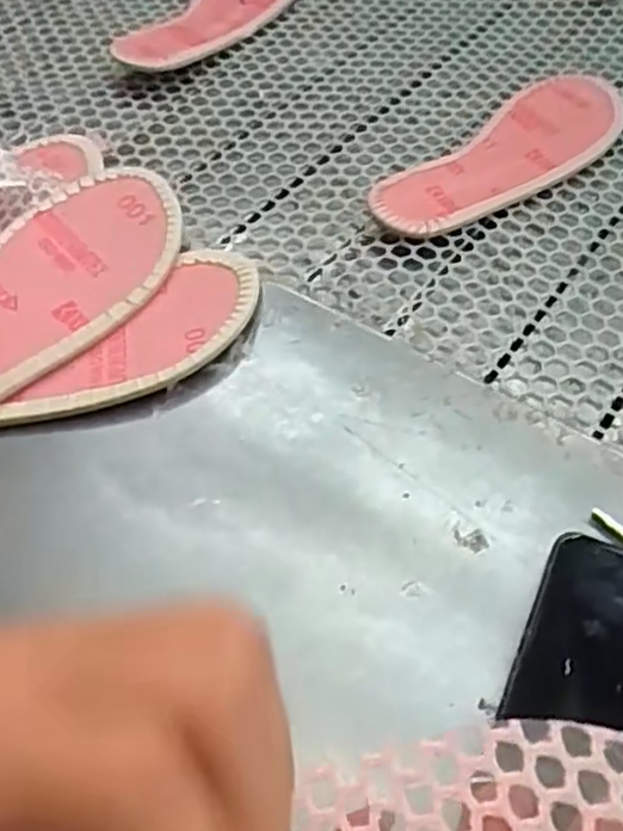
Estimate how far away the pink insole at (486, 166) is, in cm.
53.9
